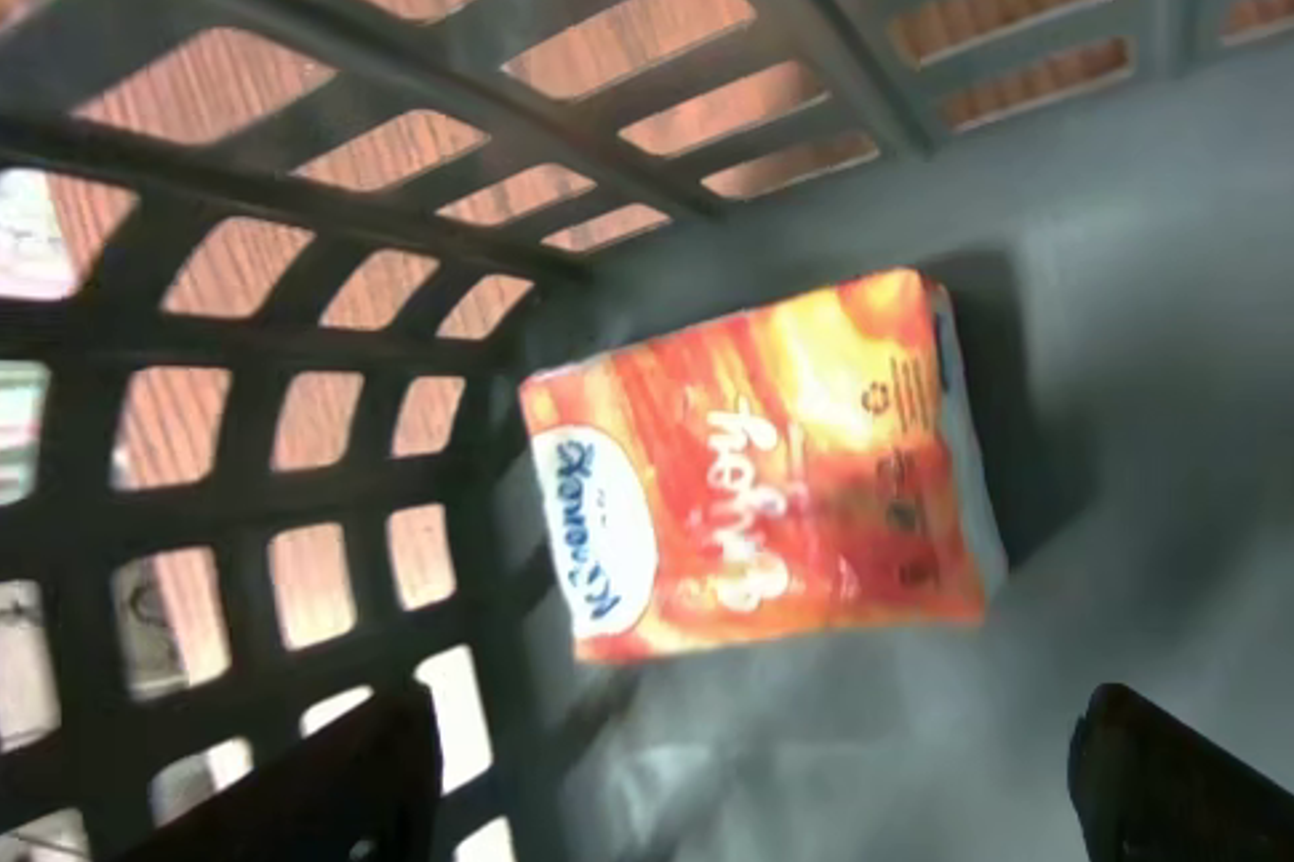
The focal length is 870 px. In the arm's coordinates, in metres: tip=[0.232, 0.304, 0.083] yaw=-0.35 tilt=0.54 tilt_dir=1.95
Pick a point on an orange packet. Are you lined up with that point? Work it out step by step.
Orange packet: at (767, 465)
Going straight down, the gripper lands at: (835, 639)
Gap right in the image ≈ -0.011 m
Gap up in the image ≈ 0.026 m
Image right, in the arm's axes = (cos(yaw), sin(yaw)) = (cos(-0.35), sin(-0.35)) = (0.939, -0.343)
Image up, in the arm's axes = (-sin(yaw), cos(yaw)) = (0.343, 0.939)
Move = gap right × image right + gap up × image up = -0.011 × (0.939, -0.343) + 0.026 × (0.343, 0.939) = (-0.001, 0.028) m
New position = tip + move = (0.232, 0.304) + (-0.001, 0.028) = (0.231, 0.332) m
Length of the move = √((-0.001)² + 0.028²) = 0.028 m
Lined up (within 0.02 m)? 0.028 ≥ 0.02, so no
